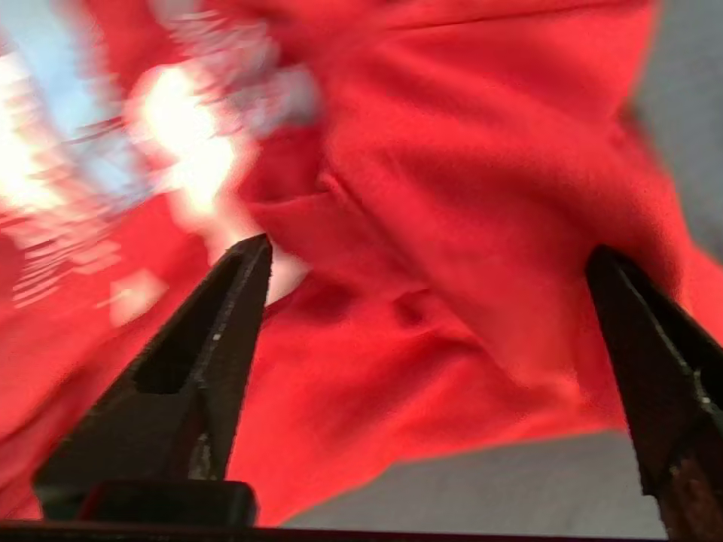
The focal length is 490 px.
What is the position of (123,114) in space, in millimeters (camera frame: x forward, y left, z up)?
(169, 81, 53)

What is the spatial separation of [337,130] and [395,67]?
2.7 cm

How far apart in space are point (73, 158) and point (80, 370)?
3.01 inches

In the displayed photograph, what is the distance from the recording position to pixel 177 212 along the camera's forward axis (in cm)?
18.0

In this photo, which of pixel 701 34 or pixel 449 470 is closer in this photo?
pixel 701 34

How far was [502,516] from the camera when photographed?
0.212 metres

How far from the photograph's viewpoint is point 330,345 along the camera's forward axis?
0.189 meters

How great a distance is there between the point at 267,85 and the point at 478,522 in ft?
0.657

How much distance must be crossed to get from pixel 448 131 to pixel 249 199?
0.254ft

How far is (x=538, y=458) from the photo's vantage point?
207 mm

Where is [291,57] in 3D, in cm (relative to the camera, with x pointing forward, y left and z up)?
(17.1, 2.4, 7.5)

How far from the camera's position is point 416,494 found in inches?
8.18

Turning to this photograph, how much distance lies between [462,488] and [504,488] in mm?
20

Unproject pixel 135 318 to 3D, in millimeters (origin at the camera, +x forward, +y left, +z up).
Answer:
(182, 83, -17)

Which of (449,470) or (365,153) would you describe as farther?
(449,470)

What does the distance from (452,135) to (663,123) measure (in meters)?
0.084

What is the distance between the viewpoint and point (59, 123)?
165 mm

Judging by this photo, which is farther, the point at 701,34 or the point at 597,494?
the point at 597,494

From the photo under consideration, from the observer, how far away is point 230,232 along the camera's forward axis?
0.181 metres

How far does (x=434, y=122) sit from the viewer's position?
0.151 metres

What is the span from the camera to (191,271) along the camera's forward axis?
18.3cm
